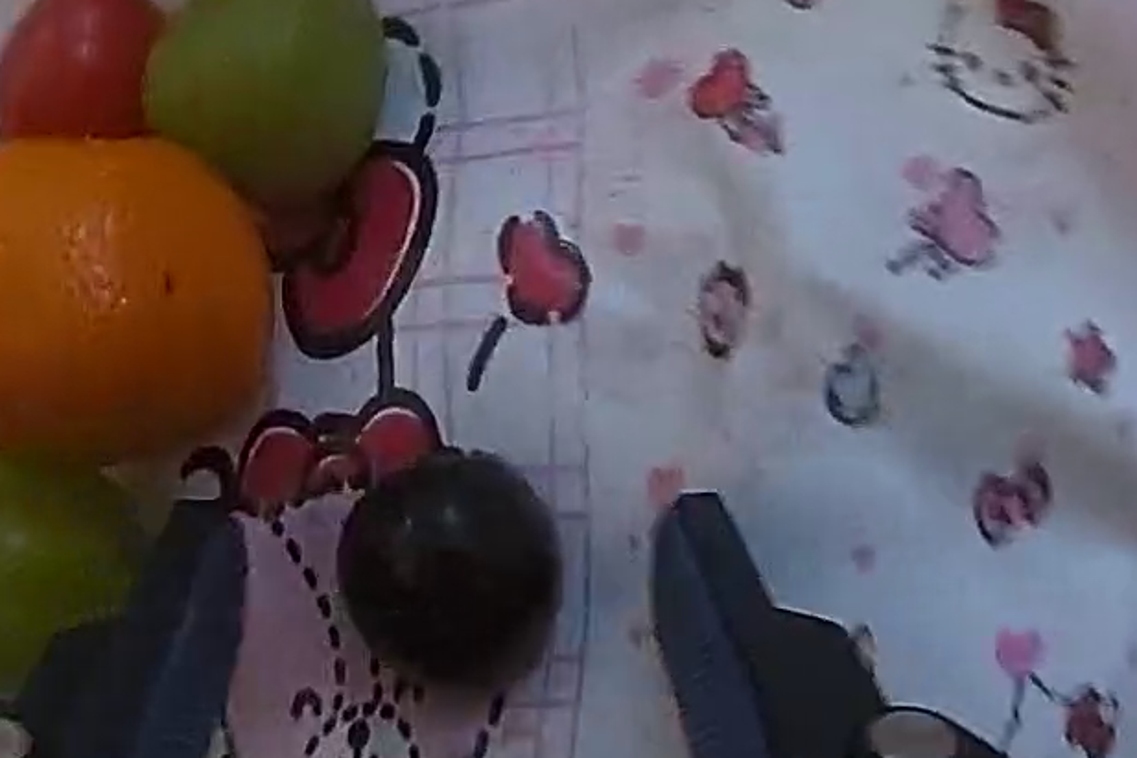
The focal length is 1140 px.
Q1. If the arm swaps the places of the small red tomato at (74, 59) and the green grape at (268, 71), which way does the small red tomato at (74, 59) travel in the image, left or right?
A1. Right.

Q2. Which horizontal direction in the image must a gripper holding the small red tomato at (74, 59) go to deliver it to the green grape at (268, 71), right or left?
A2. Right.

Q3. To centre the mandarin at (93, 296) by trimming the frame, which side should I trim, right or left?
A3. Right.

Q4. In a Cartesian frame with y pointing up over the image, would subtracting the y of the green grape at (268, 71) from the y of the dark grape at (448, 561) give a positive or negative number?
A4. Negative.

